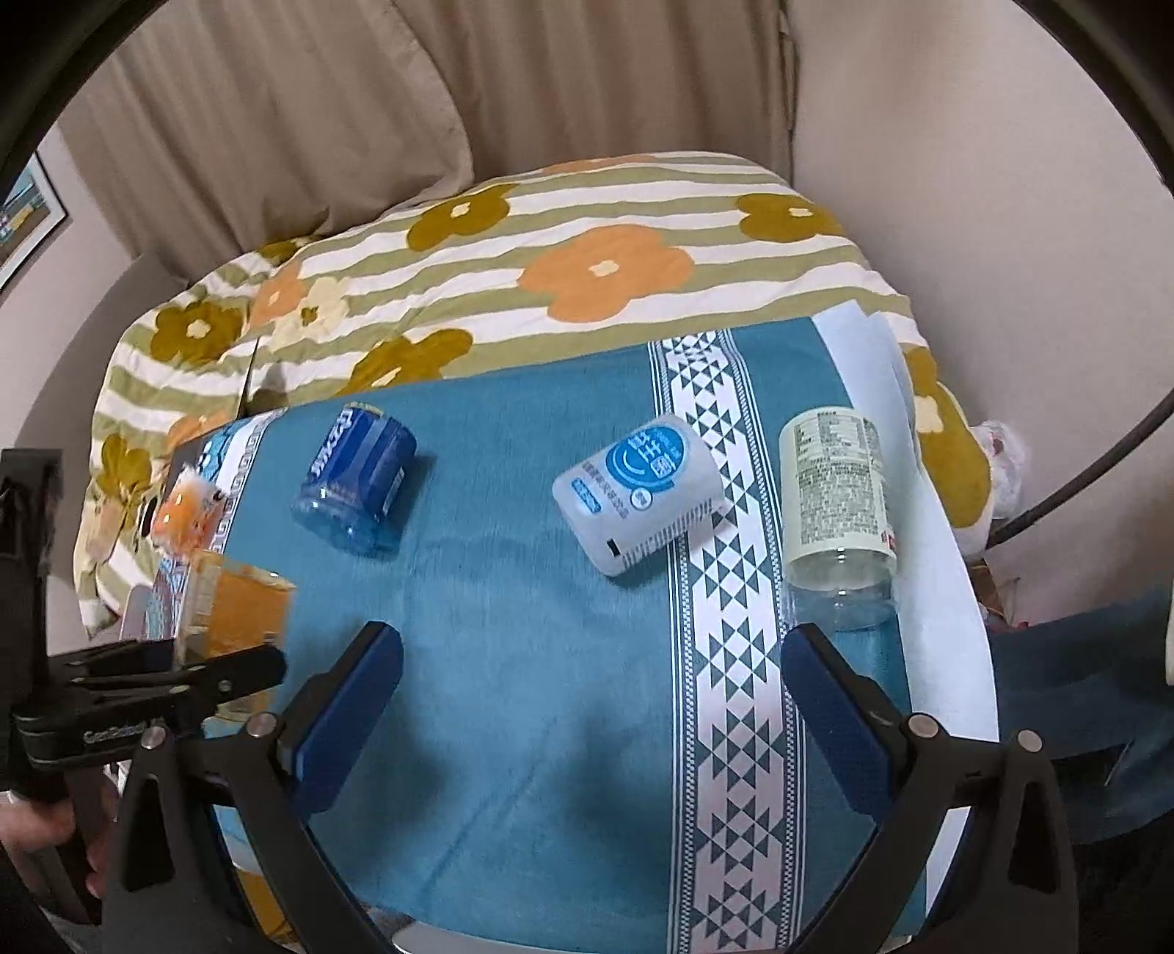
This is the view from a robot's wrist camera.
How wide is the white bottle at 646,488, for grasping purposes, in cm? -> 7.7
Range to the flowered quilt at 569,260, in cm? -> 70.8
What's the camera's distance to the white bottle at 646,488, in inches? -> 8.3
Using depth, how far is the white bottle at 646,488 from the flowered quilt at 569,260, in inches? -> 25.5
